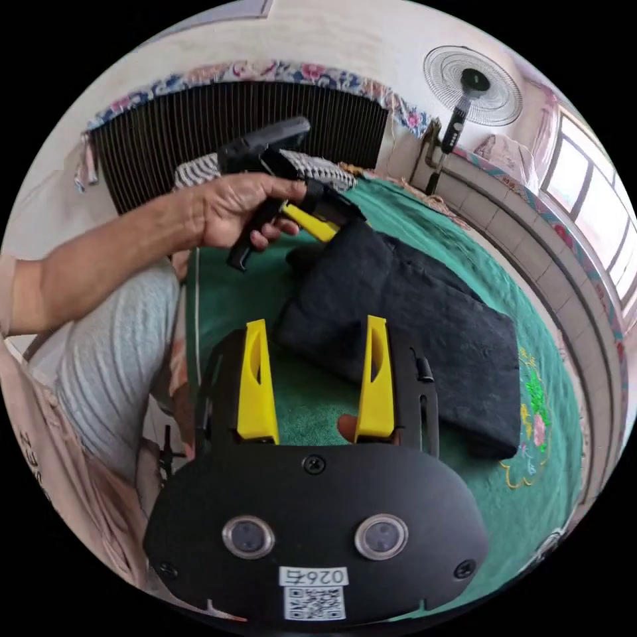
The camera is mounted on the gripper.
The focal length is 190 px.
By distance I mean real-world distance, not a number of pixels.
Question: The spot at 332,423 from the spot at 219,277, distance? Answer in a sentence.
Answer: The segment joining the spot at 332,423 and the spot at 219,277 has a length of 10.2 in.

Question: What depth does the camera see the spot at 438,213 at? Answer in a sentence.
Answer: The camera is separated from the spot at 438,213 by 21.3 in.

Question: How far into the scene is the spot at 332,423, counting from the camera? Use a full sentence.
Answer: The camera's distance to the spot at 332,423 comes out to 6.8 in.

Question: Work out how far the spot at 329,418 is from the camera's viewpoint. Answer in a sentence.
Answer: From the lens, the spot at 329,418 is about 7.1 in away.

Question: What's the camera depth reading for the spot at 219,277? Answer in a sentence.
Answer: Relative to the camera, the spot at 219,277 sits at a depth of 10.4 in.

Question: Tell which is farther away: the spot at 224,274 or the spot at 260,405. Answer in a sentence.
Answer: Between the spot at 260,405 and the spot at 224,274, the one that lies farther from the camera is the spot at 224,274.

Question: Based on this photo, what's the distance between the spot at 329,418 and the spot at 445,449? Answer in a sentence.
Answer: The Euclidean distance from the spot at 329,418 to the spot at 445,449 measures 6.0 in.

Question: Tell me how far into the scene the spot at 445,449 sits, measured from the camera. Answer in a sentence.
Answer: From the viewpoint of this photo, the spot at 445,449 is 6.3 in away.

